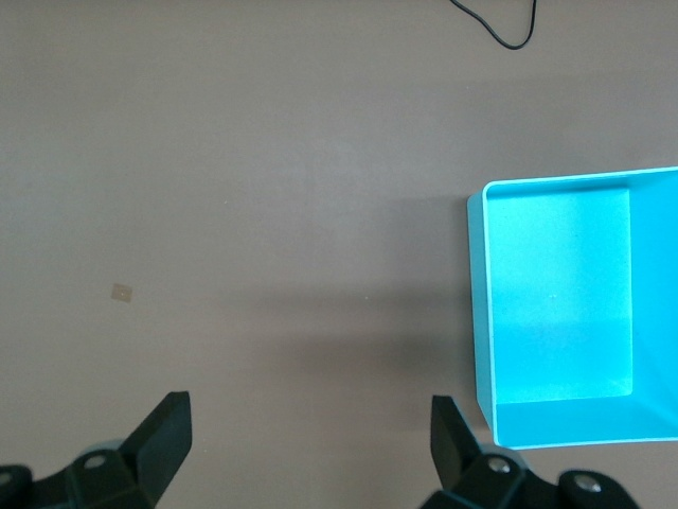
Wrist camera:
The camera's distance to the surface at x=241, y=478 comes out to 606 millimeters.
Between the surface at x=237, y=288 and the surface at x=199, y=464, the distance is 273 millimeters.
The distance of the surface at x=241, y=478 from the surface at x=243, y=328 is about 229 millimeters.
From the lens, the surface at x=155, y=160 is about 573 millimeters away.
The surface at x=243, y=328 has a depth from the camera of 588 millimeters.
